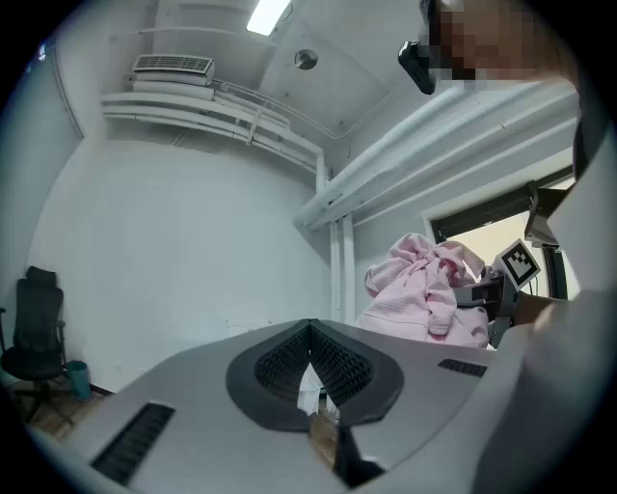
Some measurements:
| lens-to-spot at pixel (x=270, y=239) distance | 5.1 ft |
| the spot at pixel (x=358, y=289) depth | 4.7 ft |
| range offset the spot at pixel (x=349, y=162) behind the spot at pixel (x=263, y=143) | 0.8 ft |
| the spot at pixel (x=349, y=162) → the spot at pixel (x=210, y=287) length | 6.8 ft |
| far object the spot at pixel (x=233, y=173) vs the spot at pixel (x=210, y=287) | the spot at pixel (x=233, y=173) |
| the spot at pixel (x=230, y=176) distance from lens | 4.8 ft |
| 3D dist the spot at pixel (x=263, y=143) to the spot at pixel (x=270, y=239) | 3.7 ft |
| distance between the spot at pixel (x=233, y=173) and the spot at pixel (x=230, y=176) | 0.2 ft |
